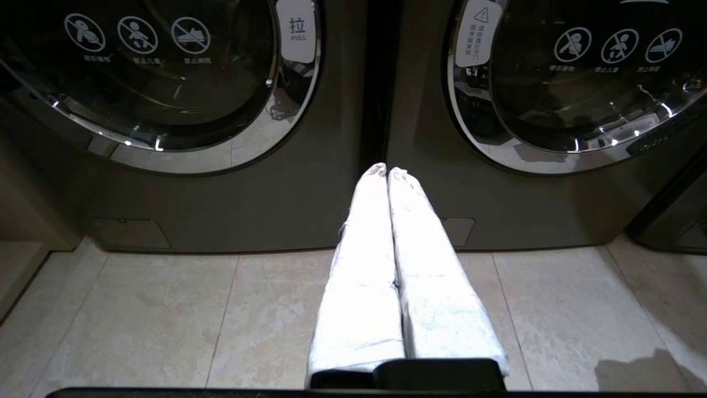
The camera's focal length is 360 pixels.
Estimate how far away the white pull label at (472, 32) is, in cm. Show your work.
True size ≈ 5.2 cm
Edge pixels: (459, 29), (492, 38)
Size in pixels = √((492 - 459)² + (38 - 29)²) = 34 px
Depth = focal length · true size / size in pixels = 360 · 5.2 / 34 = 55.1 cm
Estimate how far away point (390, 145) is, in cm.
70.9
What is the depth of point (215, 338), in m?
0.79
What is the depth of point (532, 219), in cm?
85.3
